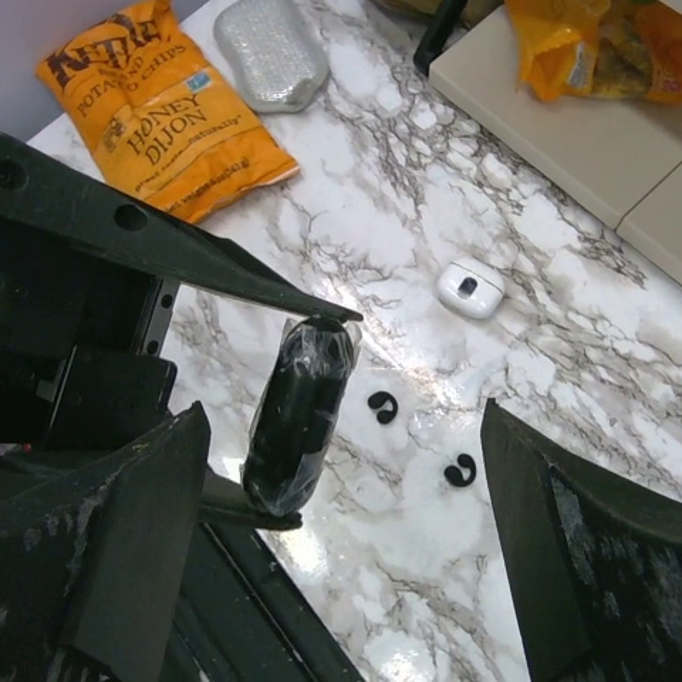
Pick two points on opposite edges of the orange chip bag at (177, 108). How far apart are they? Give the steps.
Actual span ≈ 15.3 cm
Opposite edges: (101, 169), (221, 75)
Span in the image = √((221 − 101)² + (169 − 75)²) = 152 px
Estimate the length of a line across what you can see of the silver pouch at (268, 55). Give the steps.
Actual span ≈ 9.1 cm
Opposite edges: (235, 77), (308, 31)
Span in the image = √((308 − 235)² + (77 − 31)²) = 86 px
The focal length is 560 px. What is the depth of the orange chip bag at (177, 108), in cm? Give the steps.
Distance from the camera = focal length × actual span ÷ span in the image = 560 × 15.3 ÷ 152 = 56.4 cm
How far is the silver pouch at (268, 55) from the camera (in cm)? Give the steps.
Distance from the camera = focal length × actual span ÷ span in the image = 560 × 9.1 ÷ 86 = 59.3 cm
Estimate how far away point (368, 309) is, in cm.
49.6
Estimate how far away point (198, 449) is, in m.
0.138
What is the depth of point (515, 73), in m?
0.507
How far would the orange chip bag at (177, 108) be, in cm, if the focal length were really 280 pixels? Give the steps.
Distance from the camera = focal length × actual span ÷ span in the image = 280 × 15.3 ÷ 152 = 28.2 cm
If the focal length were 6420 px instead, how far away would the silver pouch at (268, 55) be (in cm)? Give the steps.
Distance from the camera = focal length × actual span ÷ span in the image = 6420 × 9.1 ÷ 86 = 679.3 cm
